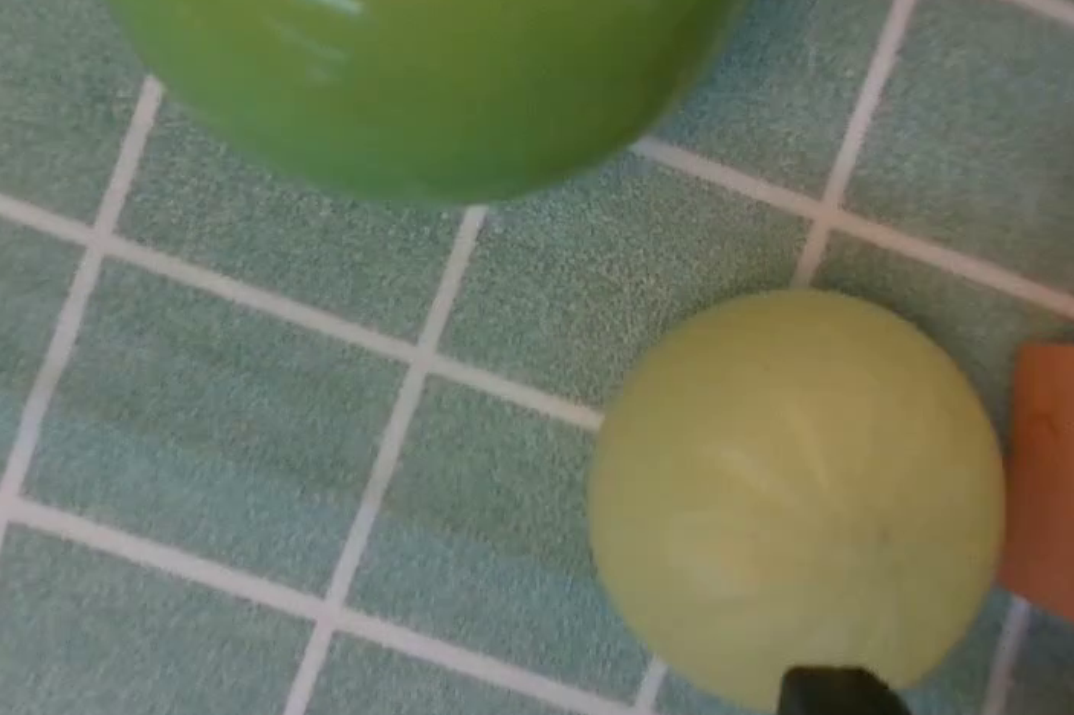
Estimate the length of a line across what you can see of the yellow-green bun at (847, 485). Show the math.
Real size ~ 5.3 cm
Edges: (592, 533), (999, 458)
Apparent size = sqrt((999 - 592)**2 + (533 - 458)**2) = 414 px
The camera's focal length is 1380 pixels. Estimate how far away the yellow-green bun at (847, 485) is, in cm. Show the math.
Distance = focal length * real size / apparent size = 1380 * 5.3 / 414 = 17.7 cm
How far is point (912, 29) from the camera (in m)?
0.201
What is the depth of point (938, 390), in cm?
17.4
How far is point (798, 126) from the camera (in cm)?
20.1
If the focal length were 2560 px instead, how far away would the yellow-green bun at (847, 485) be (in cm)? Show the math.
Distance = focal length * real size / apparent size = 2560 * 5.3 / 414 = 32.8 cm
